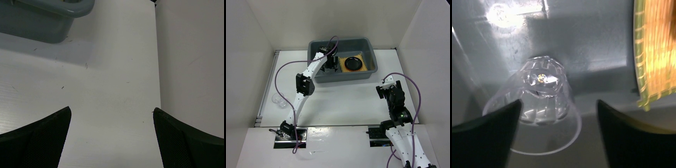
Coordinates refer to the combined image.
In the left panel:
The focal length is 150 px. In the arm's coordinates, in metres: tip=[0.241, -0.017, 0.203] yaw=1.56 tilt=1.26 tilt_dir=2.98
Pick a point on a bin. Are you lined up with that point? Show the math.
Bin: at (49, 19)
Where the gripper would land if it went straight down: (76, 129)
Offset right in the image ≈ -0.083 m
Offset up in the image ≈ 0.178 m
Image right, in the arm's axes = (cos(yaw), sin(yaw)) = (cos(1.56), sin(1.56)) = (0.011, 1.000)
Image up, in the arm's axes = (-sin(yaw), cos(yaw)) = (-1.000, 0.011)
Move = offset right × image right + offset up × image up = -0.083 × (0.011, 1.000) + 0.178 × (-1.000, 0.011) = (-0.179, -0.081) m
New position = tip + move = (0.241, -0.017) + (-0.179, -0.081) = (0.062, -0.098) m
Distance to move = √((-0.179)² + (-0.081)²) = 0.196 m
Lined up (within 0.02 m)? 0.196 ≥ 0.02, so no
